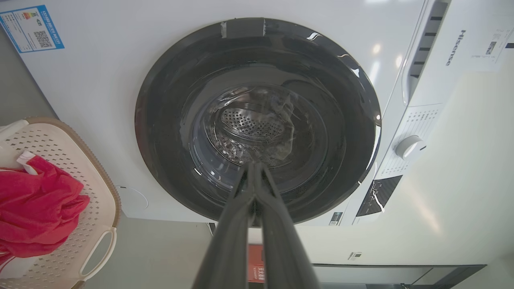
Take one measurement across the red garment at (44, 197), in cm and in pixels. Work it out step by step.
True span ≈ 17.7 cm
Opposite edges: (44, 159), (44, 254)
Apparent span = 254 - 159 = 95 px
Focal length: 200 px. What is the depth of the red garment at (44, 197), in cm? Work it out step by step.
Depth = focal length · true span / apparent span = 200 · 17.7 / 95 = 37.3 cm
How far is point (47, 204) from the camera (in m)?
0.349
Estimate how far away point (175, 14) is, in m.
0.290
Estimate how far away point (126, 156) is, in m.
0.476
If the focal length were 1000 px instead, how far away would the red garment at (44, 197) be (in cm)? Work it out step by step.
Depth = focal length · true span / apparent span = 1000 · 17.7 / 95 = 186.3 cm
